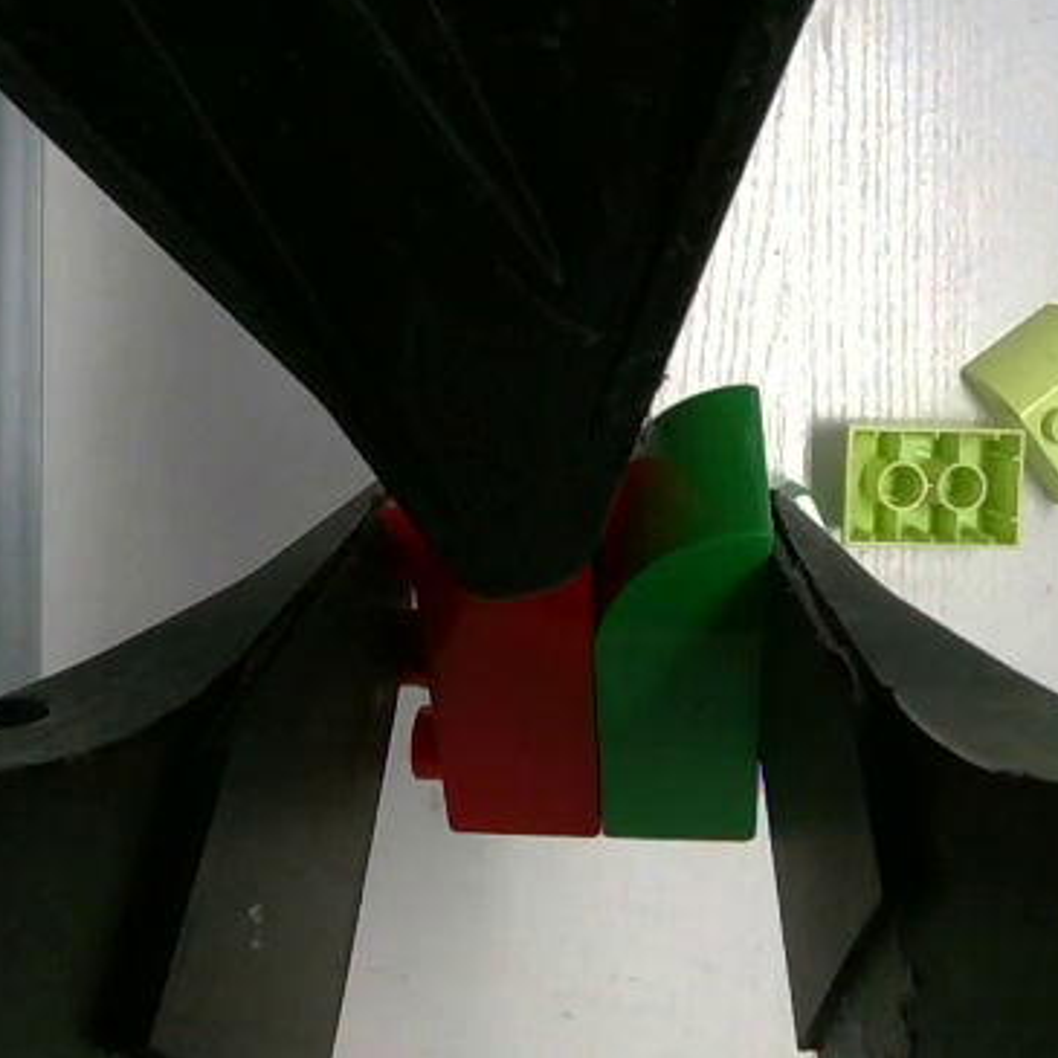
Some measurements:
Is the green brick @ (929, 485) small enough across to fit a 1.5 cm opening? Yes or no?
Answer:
no
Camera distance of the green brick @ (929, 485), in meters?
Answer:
0.298 m
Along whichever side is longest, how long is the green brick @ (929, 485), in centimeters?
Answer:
4.5 cm
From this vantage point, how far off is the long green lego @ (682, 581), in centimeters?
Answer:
12.1 cm
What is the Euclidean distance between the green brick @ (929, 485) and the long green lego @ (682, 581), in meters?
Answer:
0.192 m
